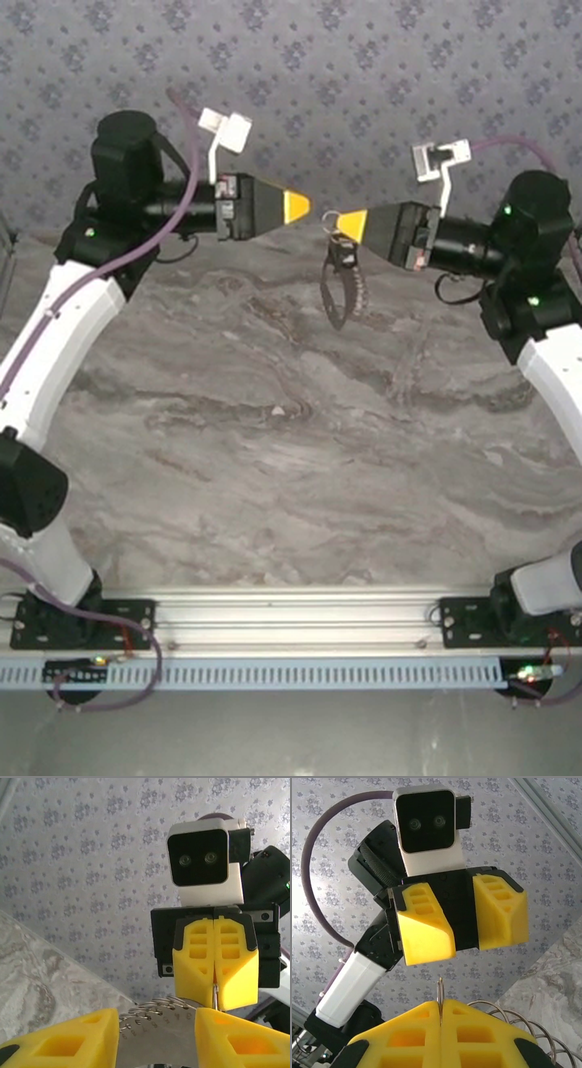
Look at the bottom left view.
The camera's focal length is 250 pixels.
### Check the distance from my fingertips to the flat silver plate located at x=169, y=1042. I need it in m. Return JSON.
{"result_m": 0.033}

